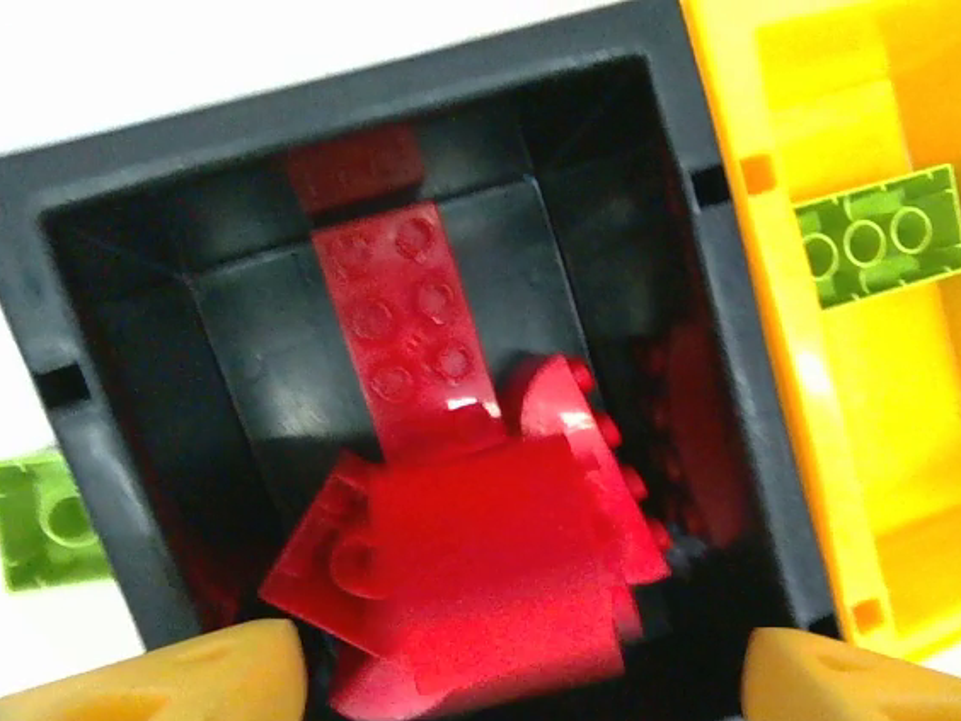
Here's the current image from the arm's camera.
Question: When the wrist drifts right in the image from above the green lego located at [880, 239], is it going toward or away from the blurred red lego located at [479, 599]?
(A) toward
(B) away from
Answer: (B)

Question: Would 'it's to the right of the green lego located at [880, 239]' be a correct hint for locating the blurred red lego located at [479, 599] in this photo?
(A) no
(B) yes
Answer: (A)

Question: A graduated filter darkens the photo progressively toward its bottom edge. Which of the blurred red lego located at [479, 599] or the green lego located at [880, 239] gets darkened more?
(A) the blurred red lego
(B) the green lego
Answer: (A)

